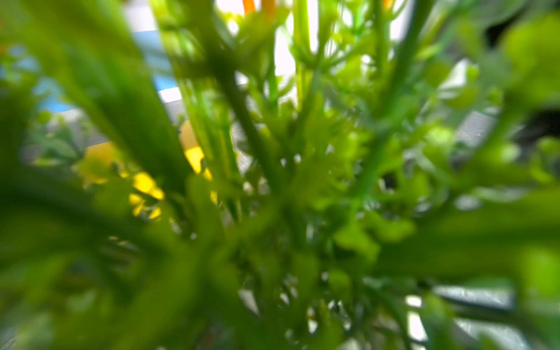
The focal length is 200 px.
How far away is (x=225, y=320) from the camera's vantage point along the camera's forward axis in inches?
2.66

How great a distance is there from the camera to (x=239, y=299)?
0.049 m

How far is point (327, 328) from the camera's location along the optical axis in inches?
2.81
